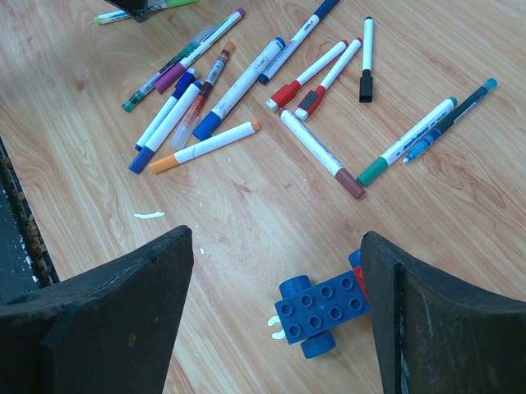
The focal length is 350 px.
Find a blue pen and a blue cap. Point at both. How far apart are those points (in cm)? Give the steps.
Blue pen: at (449, 121), depth ≈ 32.8 cm
Blue cap: at (209, 123), depth ≈ 36.6 cm
Offset in the image plane ≈ 23.2 cm
Depth offset = 36.6 - 32.8 = 3.8 cm
Distance = sqrt(offset in the image plane^2 + depth offset^2) = sqrt(23.2^2 + 3.8^2) = 23.5 cm
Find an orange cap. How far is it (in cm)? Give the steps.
Position in the image: (166, 163)
Opposite edges: (151, 169), (175, 159)
Size in pixels = sqrt((175 - 151)^2 + (169 - 159)^2) = 26 px
True size ≈ 2.8 cm
Distance = focal length * true size / size in pixels = 350 * 2.8 / 26 = 37.7 cm
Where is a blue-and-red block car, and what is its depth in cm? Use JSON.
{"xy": [316, 307], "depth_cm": 25.7}
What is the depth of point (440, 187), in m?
0.317
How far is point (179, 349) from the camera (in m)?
0.310
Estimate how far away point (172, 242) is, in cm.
12.4
